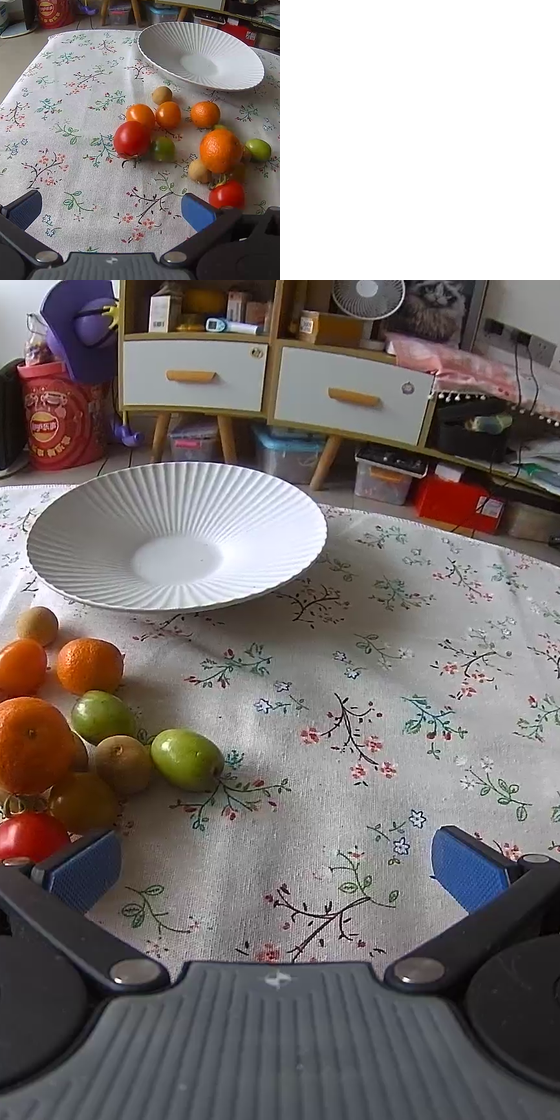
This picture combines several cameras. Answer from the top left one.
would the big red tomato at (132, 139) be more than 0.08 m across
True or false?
False
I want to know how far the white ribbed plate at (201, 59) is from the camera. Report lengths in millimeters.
331 mm
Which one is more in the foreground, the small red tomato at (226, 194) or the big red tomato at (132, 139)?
The small red tomato
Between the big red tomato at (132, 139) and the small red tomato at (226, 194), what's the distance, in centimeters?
10.1 cm
